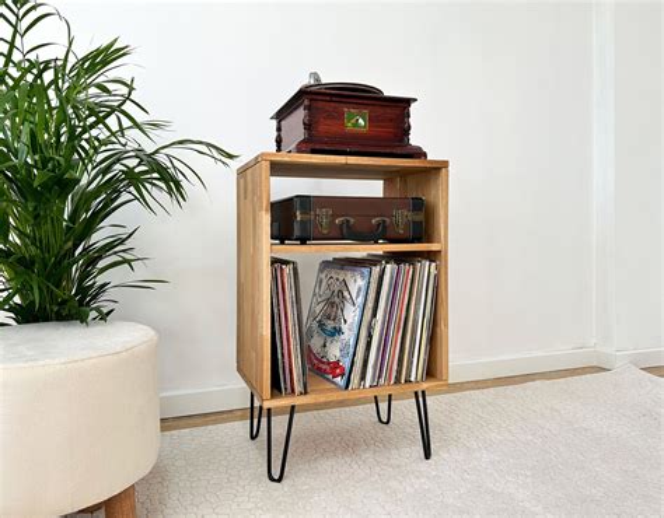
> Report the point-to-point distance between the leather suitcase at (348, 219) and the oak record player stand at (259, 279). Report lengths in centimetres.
26
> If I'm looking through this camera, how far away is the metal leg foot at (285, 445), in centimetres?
181
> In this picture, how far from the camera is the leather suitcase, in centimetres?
184
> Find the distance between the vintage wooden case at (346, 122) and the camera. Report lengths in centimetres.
185
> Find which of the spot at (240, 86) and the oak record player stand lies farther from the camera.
spot at (240, 86)
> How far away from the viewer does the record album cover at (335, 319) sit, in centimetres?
195
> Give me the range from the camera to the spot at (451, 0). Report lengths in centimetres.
259
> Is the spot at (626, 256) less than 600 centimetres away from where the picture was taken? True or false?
true
